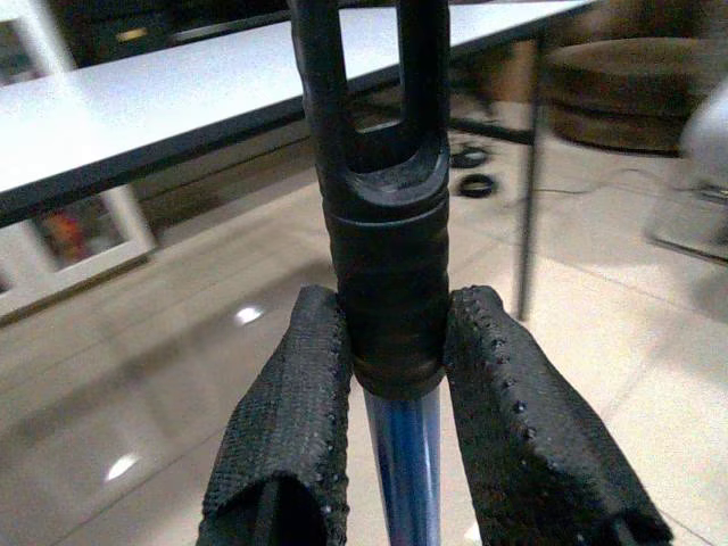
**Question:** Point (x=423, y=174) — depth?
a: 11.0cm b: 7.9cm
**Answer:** b

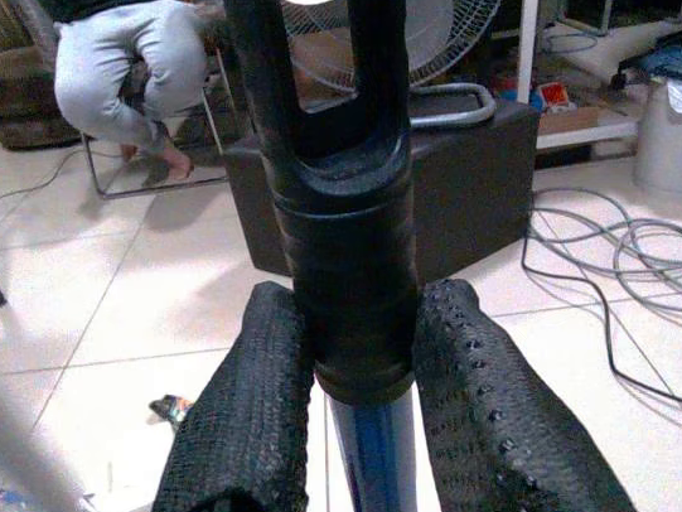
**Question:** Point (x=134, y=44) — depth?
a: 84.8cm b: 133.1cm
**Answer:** b

